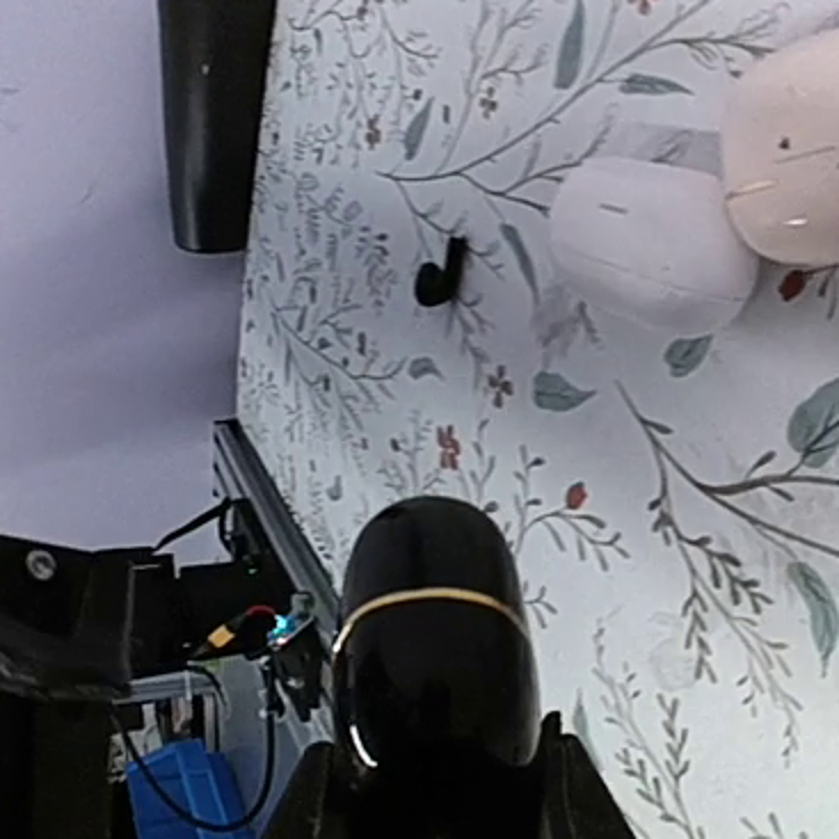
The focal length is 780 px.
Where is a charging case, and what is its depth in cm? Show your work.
Position in the image: (643, 241)
Edge pixels: (637, 318), (670, 168)
Apparent size = √((670 - 637)² + (318 - 168)²) = 154 px
True size ≈ 3.6 cm
Depth = focal length × true size / apparent size = 780 × 3.6 / 154 = 18.2 cm
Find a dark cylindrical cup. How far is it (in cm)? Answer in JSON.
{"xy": [216, 24], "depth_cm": 51.4}
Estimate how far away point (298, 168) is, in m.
0.476
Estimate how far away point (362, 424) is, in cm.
38.5
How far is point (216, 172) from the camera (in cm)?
56.6
